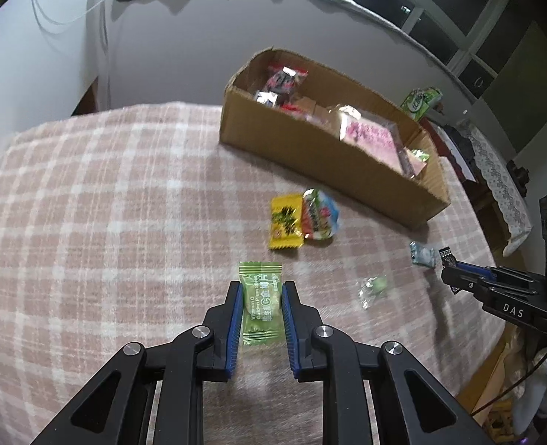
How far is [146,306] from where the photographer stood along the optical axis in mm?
129

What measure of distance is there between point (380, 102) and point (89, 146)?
1.231 ft

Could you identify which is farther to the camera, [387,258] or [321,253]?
[387,258]

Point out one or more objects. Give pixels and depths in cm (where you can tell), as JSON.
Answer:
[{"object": "green candy packet", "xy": [260, 302], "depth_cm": 11.8}, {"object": "yellow packet", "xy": [285, 222], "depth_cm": 17.9}, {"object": "small clear-wrapped green candy", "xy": [373, 287]}, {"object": "cardboard box", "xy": [319, 157], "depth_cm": 19.8}, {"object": "round jelly cup", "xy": [321, 214], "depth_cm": 18.6}, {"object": "checked tablecloth", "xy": [100, 213], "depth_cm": 14.6}]

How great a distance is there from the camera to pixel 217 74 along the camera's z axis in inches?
22.16

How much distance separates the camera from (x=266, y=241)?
181 millimetres

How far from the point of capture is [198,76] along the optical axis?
0.551 meters

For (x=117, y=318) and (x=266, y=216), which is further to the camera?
(x=266, y=216)

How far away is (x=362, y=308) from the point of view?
0.177 metres

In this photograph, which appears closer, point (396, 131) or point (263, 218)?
point (263, 218)

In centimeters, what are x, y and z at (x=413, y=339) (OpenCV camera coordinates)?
(14.1, 11.5, 17.4)

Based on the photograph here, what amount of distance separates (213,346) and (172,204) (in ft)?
0.431

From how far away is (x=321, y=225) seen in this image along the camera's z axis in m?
0.185

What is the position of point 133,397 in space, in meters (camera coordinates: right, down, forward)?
(-0.039, 0.049, 0.041)

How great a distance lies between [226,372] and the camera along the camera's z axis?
61mm

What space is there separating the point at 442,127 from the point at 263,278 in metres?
1.099

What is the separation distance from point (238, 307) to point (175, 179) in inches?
5.23

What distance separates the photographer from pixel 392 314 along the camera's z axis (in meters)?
0.183
